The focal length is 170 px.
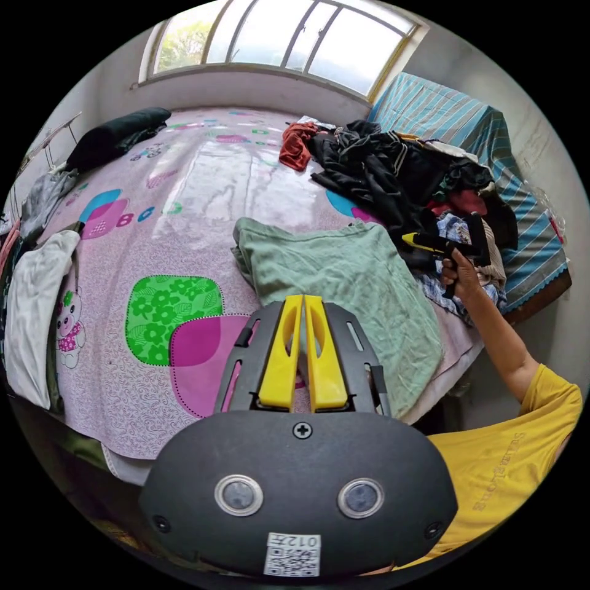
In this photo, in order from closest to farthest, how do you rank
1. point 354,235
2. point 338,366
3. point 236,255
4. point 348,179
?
1. point 338,366
2. point 236,255
3. point 354,235
4. point 348,179

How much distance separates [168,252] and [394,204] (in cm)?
57.6

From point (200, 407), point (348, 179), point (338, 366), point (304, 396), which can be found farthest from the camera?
point (348, 179)

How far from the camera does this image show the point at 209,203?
0.997 ft

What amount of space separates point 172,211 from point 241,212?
144mm

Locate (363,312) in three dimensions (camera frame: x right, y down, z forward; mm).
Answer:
(109, 20, 269)

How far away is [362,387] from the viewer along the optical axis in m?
0.065

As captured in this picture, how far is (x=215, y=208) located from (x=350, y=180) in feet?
1.363

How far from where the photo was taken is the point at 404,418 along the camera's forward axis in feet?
0.752

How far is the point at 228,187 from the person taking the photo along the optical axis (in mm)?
344

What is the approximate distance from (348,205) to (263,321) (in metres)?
0.494

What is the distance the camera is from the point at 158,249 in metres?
0.224

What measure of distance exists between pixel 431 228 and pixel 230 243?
62.7cm

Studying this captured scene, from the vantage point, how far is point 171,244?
0.237m

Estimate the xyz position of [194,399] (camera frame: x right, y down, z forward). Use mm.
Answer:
(-123, 119, 165)

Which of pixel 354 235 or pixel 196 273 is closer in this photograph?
pixel 196 273

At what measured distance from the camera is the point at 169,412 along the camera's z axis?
0.147 m

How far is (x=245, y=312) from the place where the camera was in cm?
23.1

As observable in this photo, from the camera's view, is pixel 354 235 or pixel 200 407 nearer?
pixel 200 407

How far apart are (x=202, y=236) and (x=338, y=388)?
12.26 inches

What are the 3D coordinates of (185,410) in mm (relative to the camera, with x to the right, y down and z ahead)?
(-133, 132, 156)

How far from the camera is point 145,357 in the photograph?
0.159 metres

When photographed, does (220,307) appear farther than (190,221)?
No
